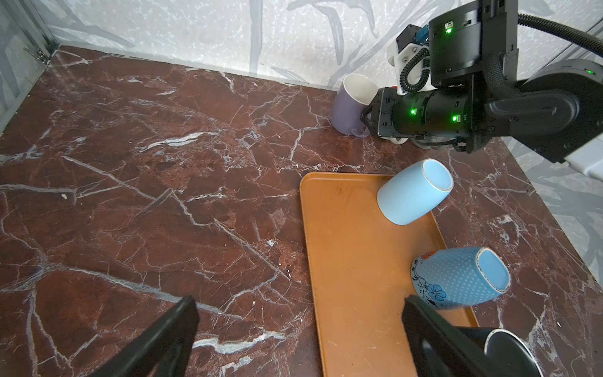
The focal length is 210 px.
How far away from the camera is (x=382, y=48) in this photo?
1.682ft

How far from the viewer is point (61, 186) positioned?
286mm

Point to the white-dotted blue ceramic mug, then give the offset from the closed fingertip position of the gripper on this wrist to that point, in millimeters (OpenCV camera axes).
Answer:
(457, 277), offset (215, 63, 193)

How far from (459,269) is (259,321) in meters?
0.28

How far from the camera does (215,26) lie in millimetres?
431

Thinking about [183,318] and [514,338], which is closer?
[183,318]

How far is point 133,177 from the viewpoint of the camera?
0.32 metres

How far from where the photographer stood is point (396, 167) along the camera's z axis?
1.553 ft

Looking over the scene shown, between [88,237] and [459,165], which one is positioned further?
[459,165]

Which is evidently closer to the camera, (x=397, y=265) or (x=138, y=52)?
(x=397, y=265)

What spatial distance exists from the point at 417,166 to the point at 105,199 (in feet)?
1.52

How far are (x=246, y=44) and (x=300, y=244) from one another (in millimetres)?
418

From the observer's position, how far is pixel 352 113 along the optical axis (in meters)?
0.42

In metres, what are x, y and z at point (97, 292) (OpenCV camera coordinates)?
(-0.237, 0.115, 0.246)

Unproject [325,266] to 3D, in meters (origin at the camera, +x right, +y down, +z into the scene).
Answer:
(0.038, 0.113, 0.326)

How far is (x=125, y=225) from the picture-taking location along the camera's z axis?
11.20 inches

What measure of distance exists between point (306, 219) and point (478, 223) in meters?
0.40

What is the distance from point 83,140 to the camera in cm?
32.1
